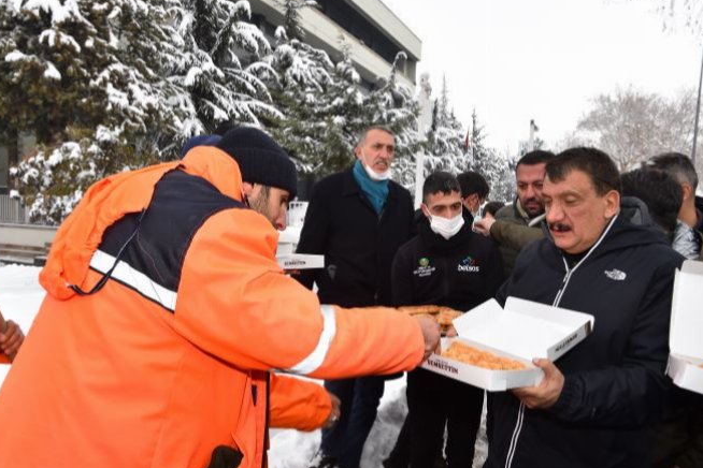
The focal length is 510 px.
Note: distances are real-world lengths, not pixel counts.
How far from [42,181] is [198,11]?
9868mm

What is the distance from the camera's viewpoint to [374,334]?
1573 millimetres

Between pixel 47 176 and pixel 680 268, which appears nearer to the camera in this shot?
pixel 680 268

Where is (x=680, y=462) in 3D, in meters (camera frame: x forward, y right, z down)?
(2.43, 1.55, 1.08)

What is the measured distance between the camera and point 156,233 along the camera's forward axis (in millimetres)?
1412

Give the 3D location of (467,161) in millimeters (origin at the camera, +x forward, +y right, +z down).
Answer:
(41525, 9276, -5826)

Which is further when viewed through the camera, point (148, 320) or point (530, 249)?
point (530, 249)

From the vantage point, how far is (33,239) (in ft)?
55.2

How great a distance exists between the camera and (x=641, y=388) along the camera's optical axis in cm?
191

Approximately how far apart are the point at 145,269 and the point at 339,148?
1969 cm

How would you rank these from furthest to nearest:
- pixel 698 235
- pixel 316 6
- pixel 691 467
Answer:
pixel 316 6
pixel 698 235
pixel 691 467

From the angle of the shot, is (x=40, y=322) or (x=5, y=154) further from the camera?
(x=5, y=154)

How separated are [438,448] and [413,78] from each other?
2169 inches

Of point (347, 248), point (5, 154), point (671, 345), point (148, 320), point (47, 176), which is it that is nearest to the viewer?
point (148, 320)

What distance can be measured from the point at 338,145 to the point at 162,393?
64.6 ft

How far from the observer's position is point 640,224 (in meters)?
2.28

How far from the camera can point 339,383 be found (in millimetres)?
3896

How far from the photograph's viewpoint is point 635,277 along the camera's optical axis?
2.05 meters

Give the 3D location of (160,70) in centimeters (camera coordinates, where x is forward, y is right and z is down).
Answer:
(1753, -656, -563)

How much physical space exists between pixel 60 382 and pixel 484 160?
1854 inches

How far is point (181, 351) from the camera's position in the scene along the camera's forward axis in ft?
4.83

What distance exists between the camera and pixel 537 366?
187cm

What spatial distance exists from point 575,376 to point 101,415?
1627 millimetres
